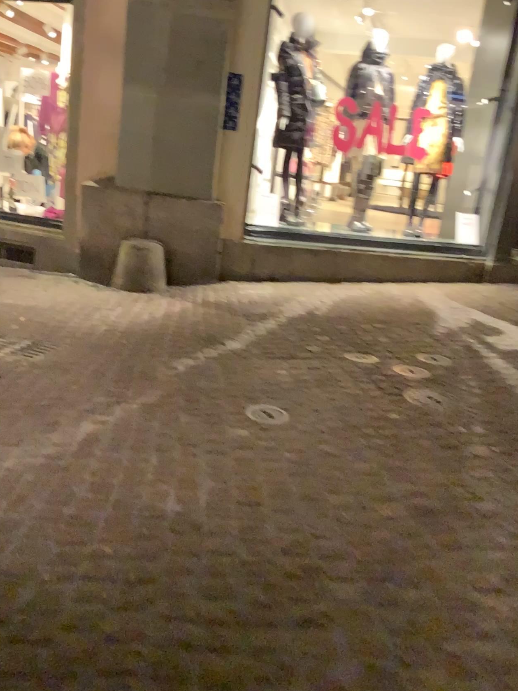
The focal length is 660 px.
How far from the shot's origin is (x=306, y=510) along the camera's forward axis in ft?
7.38

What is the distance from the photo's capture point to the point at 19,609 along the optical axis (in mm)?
1639

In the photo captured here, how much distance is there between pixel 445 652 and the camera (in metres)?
1.63

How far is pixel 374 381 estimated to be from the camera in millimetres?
3643

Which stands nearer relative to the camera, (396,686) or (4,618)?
(396,686)

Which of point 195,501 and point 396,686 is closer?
point 396,686

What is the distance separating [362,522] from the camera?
2.20 metres

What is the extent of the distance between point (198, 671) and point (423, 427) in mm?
1842

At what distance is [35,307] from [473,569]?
12.0 ft

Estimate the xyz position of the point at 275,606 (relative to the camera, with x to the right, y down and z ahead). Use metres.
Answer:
(0.04, 0.69, 1.74)

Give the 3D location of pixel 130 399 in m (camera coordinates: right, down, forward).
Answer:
(-0.62, 0.26, 3.15)

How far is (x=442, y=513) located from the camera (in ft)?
7.55

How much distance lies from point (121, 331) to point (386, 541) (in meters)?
2.63

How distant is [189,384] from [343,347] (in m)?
1.24

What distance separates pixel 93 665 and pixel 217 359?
244 centimetres

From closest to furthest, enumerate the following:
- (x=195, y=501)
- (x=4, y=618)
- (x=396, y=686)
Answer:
(x=396, y=686), (x=4, y=618), (x=195, y=501)

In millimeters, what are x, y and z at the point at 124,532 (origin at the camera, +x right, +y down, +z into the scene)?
(-415, 577, 2026)

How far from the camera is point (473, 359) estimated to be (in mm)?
4168

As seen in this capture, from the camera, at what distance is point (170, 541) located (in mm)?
2000

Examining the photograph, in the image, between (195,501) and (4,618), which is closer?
(4,618)

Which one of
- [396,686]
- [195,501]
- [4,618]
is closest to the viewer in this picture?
[396,686]

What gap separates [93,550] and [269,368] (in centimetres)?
196

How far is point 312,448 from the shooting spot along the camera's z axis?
2749 millimetres
